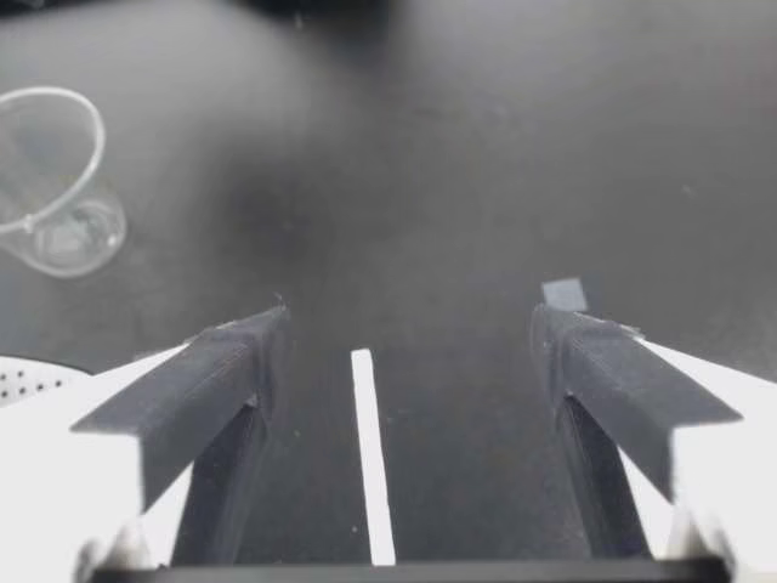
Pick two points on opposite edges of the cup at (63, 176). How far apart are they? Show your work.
True size ≈ 10.0 cm
Edges: (63, 89), (63, 277)
Size in pixels = 277 − 89 = 188 px
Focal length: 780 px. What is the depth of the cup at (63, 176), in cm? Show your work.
Distance from the camera = focal length × true size ÷ size in pixels = 780 × 10.0 ÷ 188 = 41.5 cm
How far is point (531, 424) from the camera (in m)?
0.355
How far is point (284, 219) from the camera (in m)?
0.427
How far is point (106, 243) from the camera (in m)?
0.423
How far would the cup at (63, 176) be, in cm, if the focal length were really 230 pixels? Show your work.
Distance from the camera = focal length × true size ÷ size in pixels = 230 × 10.0 ÷ 188 = 12.2 cm
